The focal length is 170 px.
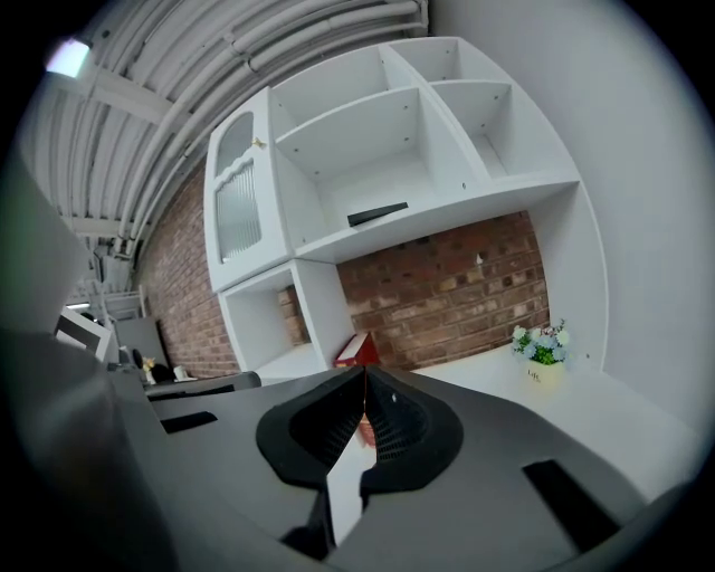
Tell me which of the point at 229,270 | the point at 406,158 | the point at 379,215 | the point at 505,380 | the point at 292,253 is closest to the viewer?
the point at 379,215

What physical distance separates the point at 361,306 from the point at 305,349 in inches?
9.66

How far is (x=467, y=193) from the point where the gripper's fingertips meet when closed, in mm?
316

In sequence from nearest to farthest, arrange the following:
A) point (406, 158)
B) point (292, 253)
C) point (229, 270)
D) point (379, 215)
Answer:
point (379, 215) < point (292, 253) < point (229, 270) < point (406, 158)

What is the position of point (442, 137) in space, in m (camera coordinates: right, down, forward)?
(0.176, -0.331, 0.285)

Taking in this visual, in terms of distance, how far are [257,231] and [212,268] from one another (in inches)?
7.74

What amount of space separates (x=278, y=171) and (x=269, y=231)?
163 millimetres

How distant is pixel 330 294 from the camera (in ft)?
1.455

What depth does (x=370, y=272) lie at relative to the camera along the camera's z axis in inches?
23.47

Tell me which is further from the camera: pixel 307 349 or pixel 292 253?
pixel 307 349

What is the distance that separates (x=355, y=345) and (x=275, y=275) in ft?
0.809

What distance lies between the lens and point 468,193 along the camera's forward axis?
24.6 cm

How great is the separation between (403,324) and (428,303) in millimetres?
114

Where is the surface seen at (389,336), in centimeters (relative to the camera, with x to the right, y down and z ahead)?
(9.1, 18.8, 59.8)

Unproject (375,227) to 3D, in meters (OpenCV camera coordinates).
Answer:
(0.020, -0.103, 0.289)

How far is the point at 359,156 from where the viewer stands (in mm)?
475

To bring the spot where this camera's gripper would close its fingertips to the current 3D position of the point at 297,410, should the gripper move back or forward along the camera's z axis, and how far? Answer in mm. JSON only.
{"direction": "back", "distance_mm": 55}

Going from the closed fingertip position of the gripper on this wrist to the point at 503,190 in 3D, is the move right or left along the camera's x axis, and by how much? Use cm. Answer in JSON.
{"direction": "right", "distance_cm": 25.9}

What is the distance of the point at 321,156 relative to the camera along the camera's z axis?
0.429 meters

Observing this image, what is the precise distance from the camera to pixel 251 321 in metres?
0.456

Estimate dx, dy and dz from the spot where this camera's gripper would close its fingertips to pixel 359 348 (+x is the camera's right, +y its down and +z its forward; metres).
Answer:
(-0.005, 0.089, 0.262)

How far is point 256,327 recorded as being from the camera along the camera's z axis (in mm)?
463

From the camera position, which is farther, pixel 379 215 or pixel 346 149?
pixel 346 149

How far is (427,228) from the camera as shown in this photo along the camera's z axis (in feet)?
1.300

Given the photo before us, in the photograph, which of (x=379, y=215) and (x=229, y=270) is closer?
(x=379, y=215)

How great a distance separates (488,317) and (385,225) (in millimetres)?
510

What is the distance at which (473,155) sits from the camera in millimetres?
238
